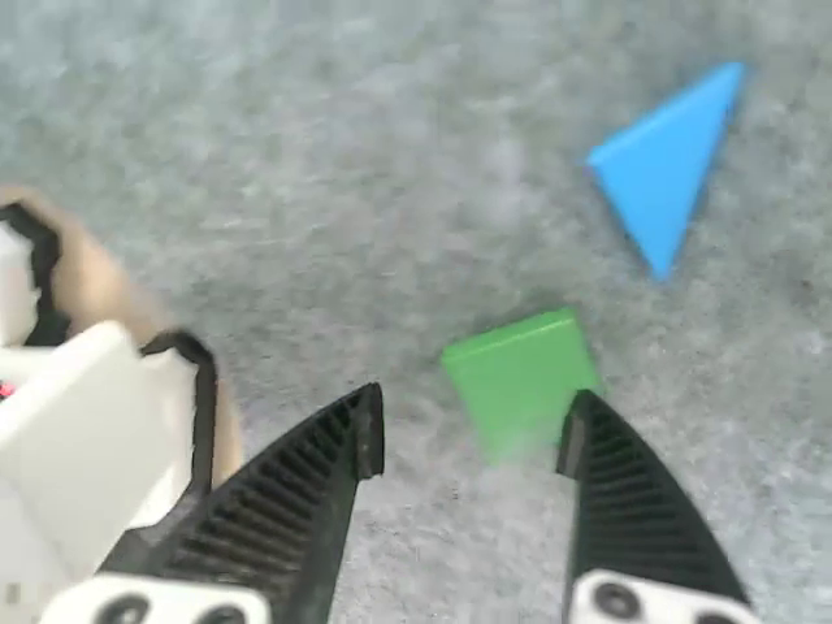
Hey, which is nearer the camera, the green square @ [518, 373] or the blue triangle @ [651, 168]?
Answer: The blue triangle.
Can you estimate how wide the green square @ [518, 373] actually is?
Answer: 35 millimetres.
